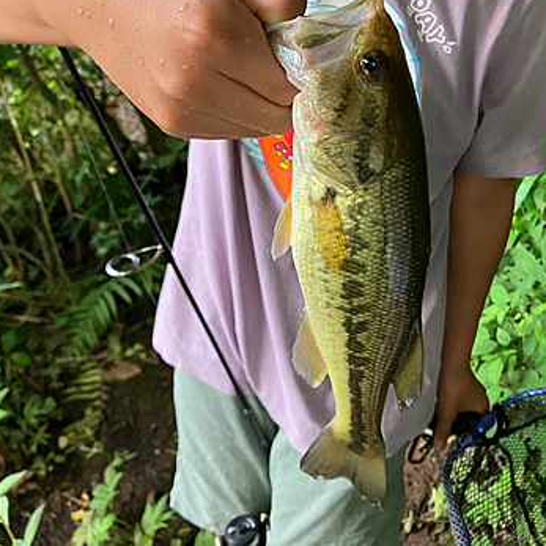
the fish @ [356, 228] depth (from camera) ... 37.6 cm.
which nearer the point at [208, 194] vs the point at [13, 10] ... The point at [13, 10].
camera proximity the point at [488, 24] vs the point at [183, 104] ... The point at [183, 104].
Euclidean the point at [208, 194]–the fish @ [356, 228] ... 17.5 cm.
